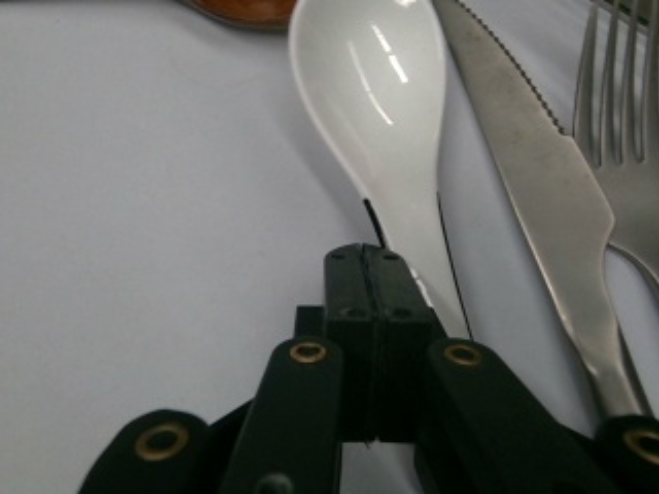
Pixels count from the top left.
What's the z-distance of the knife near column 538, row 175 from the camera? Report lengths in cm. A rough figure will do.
Looks like 12 cm.
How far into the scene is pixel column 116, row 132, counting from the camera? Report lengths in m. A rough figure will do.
0.13 m from the camera.
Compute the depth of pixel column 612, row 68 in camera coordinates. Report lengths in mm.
Pixel column 612, row 68 sits about 131 mm away.
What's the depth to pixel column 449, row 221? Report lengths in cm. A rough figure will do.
12 cm from the camera.
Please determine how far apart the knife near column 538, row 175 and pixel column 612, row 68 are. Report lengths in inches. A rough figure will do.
They're about 2 in apart.
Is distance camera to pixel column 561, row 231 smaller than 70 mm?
no
